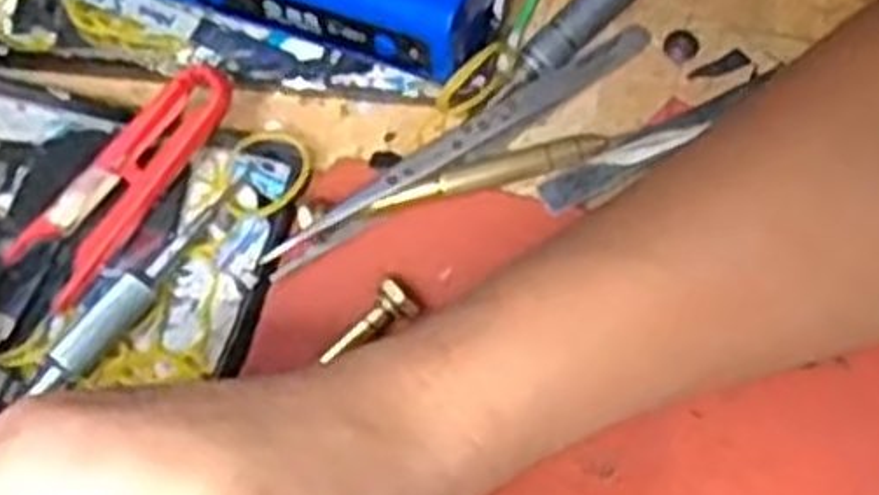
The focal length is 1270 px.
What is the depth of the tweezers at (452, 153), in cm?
38.2
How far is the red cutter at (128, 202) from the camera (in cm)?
38.4
